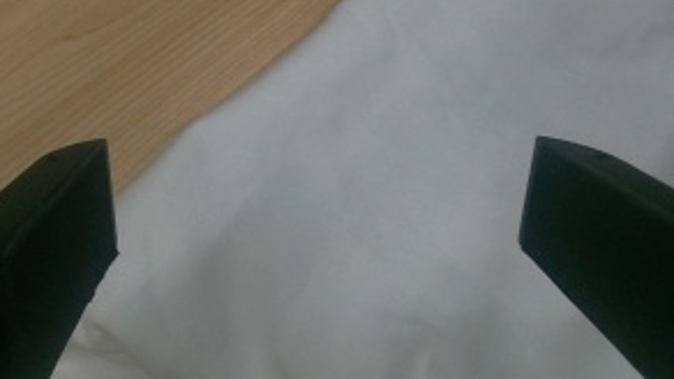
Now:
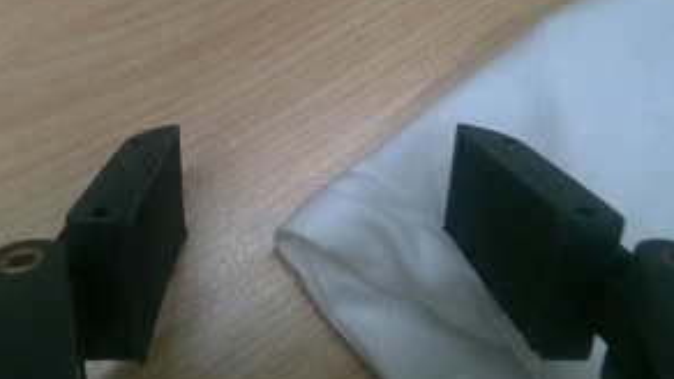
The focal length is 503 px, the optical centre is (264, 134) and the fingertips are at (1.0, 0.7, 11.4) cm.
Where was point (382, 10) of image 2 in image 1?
[96, 126]
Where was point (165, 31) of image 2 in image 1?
out of view
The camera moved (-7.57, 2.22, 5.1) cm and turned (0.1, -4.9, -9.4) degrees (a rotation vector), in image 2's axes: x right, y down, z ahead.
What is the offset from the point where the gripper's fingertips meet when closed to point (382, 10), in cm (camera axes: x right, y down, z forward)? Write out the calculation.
Same point in image 1: (96, 126)
Lens distortion: small
With the camera's turn undone = (96, 126) rotated by (-0.1, 4.9, 9.4) degrees = (146, 104)
Disparity in x = 146 - 382 = -236 px
Pixels from centre = 146 - 264 = -118 px
Depth = (focal length · move right - pixels from centre · move ahead) / disparity = (503 · (-7.57) - (-118) · 5.1) / (-236) = (-3807.71 - (-601.8)) / (-236) = -3205.91 / (-236) = 13.6 cm
Right of the camera = (x - centre x) · depth / focal length = (382 - 264) · 13.6 / 503 = 3.2 cm
Down from the camera = (y - centre y) · depth / focal length = (10 - 134) · 13.6 / 503 = -3.4 cm
Offset = (right, down, depth) - fingertips = (3.2, -3.4, 13.6) - (1.0, 0.7, 11.4) = (2.2, -4.1, 2.2) cm
Between the fingers? no
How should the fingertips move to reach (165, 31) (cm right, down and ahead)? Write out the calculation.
Same point in image 1: out of view, so can't triangulate
Depth ≈ 13.0 cm
Right of the camera = (x - centre x) · depth / focal length = (165 - 264) · 13.0 / 503 = -2.6 cm
Down from the camera = (y - centre y) · depth / focal length = (31 - 134) · 13.0 / 503 = -2.7 cm
Offset = (right, down, depth) - fingertips = (-2.6, -2.7, 13.0) - (1.0, 0.7, 11.4) = (-3.6, -3.4, 1.6) cm
Between the fingers? no
